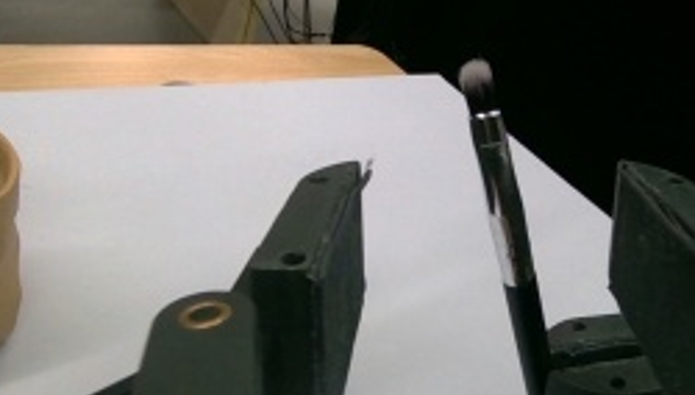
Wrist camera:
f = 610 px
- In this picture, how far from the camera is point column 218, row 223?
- It's 0.350 m away.
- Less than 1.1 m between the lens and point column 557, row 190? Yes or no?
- Yes.
